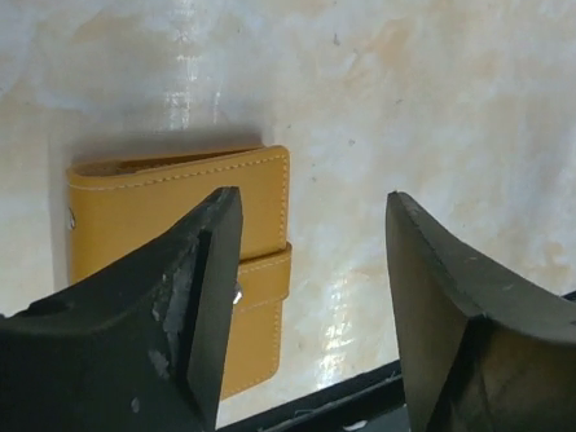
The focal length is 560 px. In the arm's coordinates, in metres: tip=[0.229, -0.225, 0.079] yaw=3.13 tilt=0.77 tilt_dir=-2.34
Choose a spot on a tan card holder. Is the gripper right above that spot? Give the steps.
Tan card holder: at (130, 194)
Going straight down, the gripper lands at: (207, 136)
Gap right in the picture ~ -0.033 m
Gap up in the picture ~ -0.008 m
Picture right, in the arm's axes = (cos(yaw), sin(yaw)) = (cos(3.13), sin(3.13)) = (-1.000, 0.012)
Picture up, in the arm's axes = (-sin(yaw), cos(yaw)) = (-0.012, -1.000)
Move = gap right * picture right + gap up * picture up = -0.033 * (-1.000, 0.012) + (-0.008) * (-0.012, -1.000) = (0.033, 0.008) m
Goal = tip + move = (0.229, -0.225) + (0.033, 0.008) = (0.262, -0.217) m
Distance to move = sqrt(0.033**2 + 0.008**2) = 0.034 m
Lined up (within 0.02 m)? 0.034 >= 0.02, so no
